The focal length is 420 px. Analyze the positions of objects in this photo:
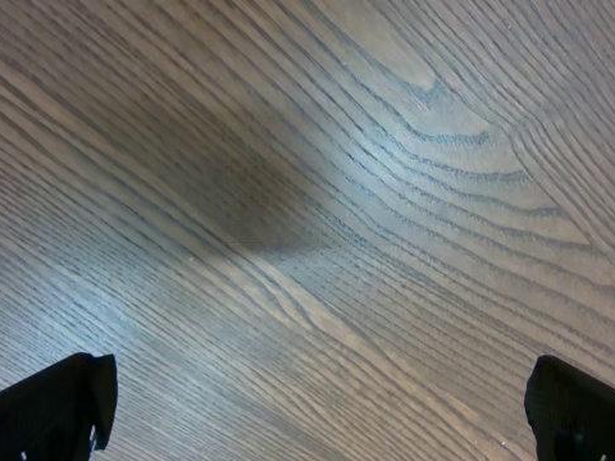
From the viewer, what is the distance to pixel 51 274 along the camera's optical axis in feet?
0.669

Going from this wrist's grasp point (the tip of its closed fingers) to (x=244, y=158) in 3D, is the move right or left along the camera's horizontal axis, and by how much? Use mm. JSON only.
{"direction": "left", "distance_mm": 29}

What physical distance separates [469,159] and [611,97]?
79 millimetres

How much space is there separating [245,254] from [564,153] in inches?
6.84

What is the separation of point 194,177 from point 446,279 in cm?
14.4

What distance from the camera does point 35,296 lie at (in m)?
0.206

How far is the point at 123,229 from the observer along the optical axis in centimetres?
20.1

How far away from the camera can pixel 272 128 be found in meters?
0.196

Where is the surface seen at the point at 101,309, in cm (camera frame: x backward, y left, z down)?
(-21.2, 10.6, 4.1)

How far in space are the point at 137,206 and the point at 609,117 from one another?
242mm

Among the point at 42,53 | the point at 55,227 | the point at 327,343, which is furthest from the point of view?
the point at 327,343

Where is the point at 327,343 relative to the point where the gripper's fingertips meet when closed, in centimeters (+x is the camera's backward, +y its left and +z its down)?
(-13.8, -1.3, 3.0)

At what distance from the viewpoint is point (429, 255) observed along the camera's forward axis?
22.4 centimetres

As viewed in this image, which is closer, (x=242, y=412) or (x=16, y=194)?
(x=16, y=194)

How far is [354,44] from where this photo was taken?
0.189 m

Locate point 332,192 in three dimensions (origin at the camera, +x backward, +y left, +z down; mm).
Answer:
(-208, -12, -19)

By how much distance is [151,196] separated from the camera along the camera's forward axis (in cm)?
19.8

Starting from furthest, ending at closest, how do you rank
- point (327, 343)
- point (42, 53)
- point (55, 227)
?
point (327, 343) > point (55, 227) > point (42, 53)

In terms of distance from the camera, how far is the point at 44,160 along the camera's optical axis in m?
0.188

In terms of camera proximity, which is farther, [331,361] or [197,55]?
[331,361]

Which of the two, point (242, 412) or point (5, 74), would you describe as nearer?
point (5, 74)

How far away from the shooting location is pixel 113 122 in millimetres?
186

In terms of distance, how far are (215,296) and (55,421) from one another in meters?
0.136

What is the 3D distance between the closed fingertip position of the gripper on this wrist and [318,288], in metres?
0.128

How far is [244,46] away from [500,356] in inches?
8.80

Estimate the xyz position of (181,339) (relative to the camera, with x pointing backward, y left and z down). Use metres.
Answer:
(-0.222, 0.068, 0.059)

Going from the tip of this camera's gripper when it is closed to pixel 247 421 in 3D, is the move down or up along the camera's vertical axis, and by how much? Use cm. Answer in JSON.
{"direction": "down", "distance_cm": 7.9}
